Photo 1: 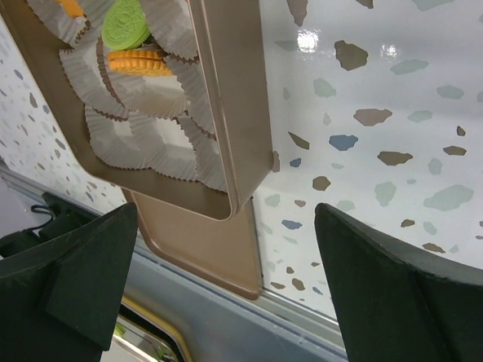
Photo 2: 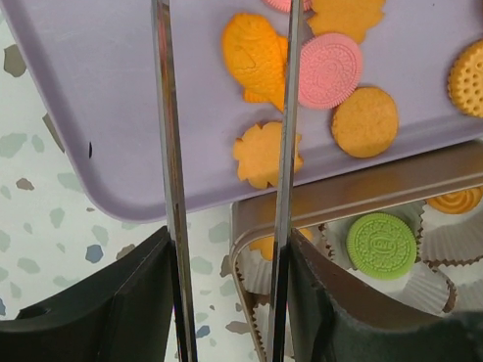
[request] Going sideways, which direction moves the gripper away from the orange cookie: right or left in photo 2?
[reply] left
